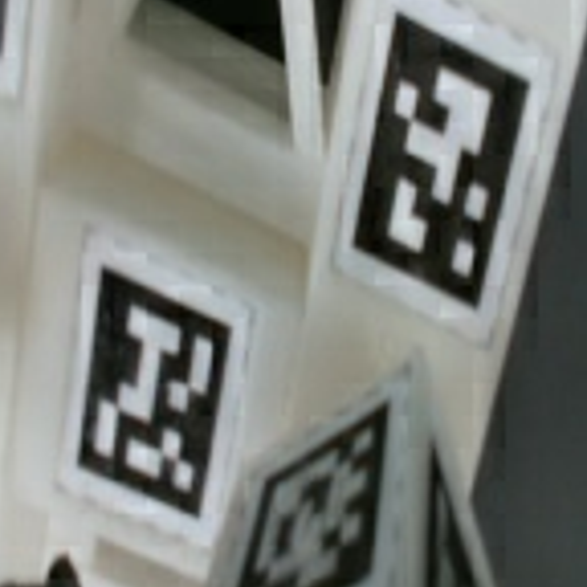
Looking at this photo, what's the depth of the spot at column 560, row 26? I need it in millimeters. No need to be exact. Say it as you would aloud.
=> Eighty-seven millimetres.
Checking: how far is the tagged block at pixel column 336, row 523 from my camera right now? I need it in millimeters. No need to be exact. Say it as you would aloud.
=> Seventy-six millimetres.
Please report the distance between the lens and the spot at column 201, row 536. I need it in millimeters. No need to be exact. Say it as you would aloud.
=> One hundred four millimetres.
Measure the spot at column 487, row 381 to the tagged block at pixel column 336, row 523, straight line. I need it in millimeters. No need to be exact. Say it as you would aloud.
=> Thirty-four millimetres.
